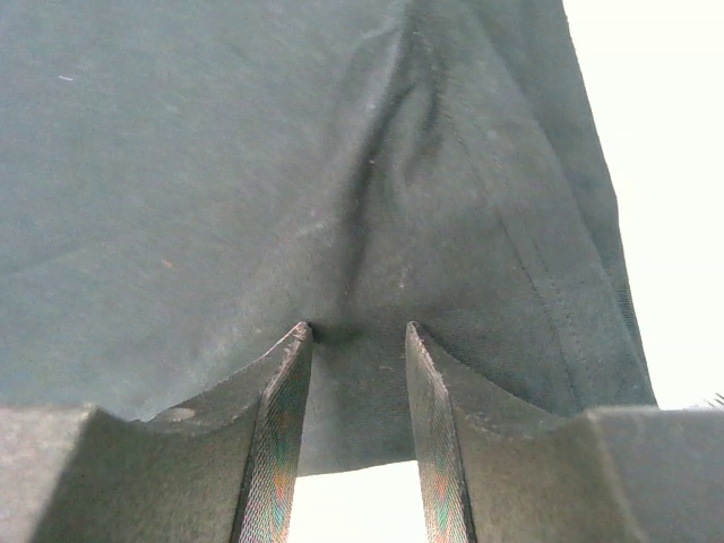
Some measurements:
Need depth of pixel 8,295 from the camera. Use m. Leave out the unit.
0.233
I want to know how far pixel 686,395 is from the camera. Use m. Leave out the unit.
0.125
Find the distance between pixel 71,69 and the camera. Use m. Leave out the unit.
0.197
I'd like the distance from the camera to pixel 361,75. Use m. Leave out the unit.
0.148
am i right that pixel 333,128 is further from camera than pixel 634,244
Yes
Kindly provide the distance between pixel 8,295 and pixel 71,69. Use m. Leave out the unit.
0.123
How far away from the viewer does pixel 310,290 sit? Use m. Leave out the unit.
0.162
